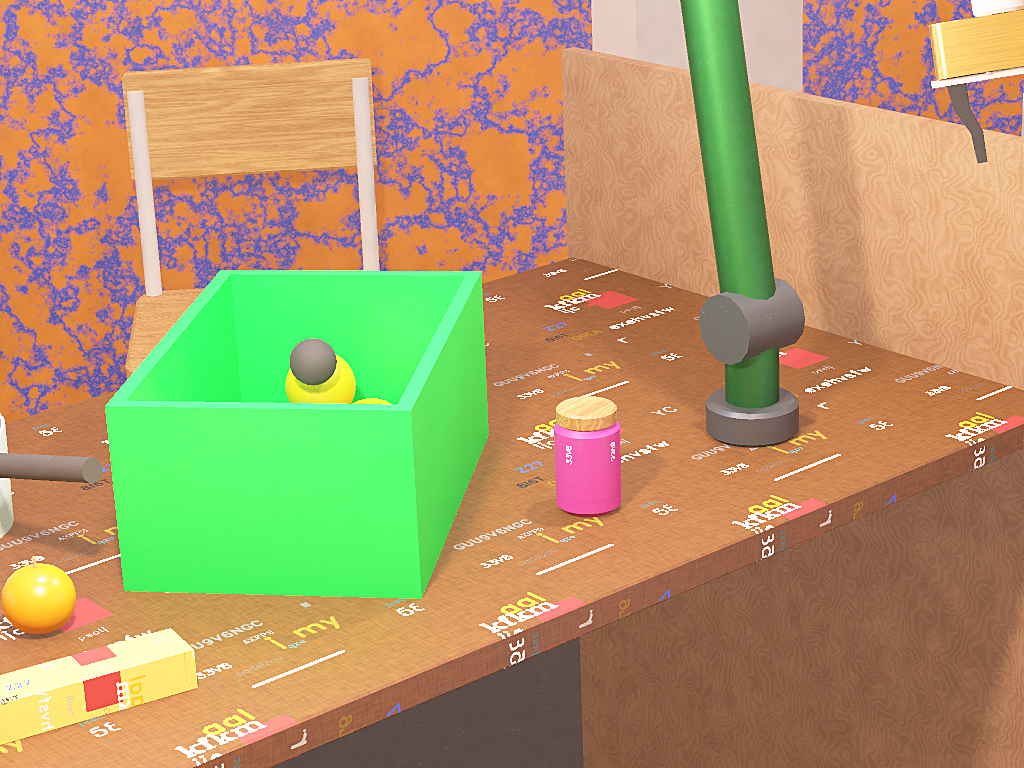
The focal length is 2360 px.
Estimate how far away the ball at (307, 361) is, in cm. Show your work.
Physical size ≈ 4.3 cm
Opposite edges: (289, 361), (336, 361)
Apparent size = 336 − 289 = 47 px
Distance = focal length × physical size / apparent size = 2360 × 4.3 / 47 = 215.9 cm
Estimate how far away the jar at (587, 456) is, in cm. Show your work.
Physical size ≈ 10.9 cm
Opposite edges: (586, 396), (589, 517)
Apparent size = √((589 − 586)² + (517 − 396)²) = 121 px
Distance = focal length × physical size / apparent size = 2360 × 10.9 / 121 = 212.6 cm
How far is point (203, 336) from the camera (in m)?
2.212
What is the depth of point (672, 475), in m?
2.224
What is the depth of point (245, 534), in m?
1.991
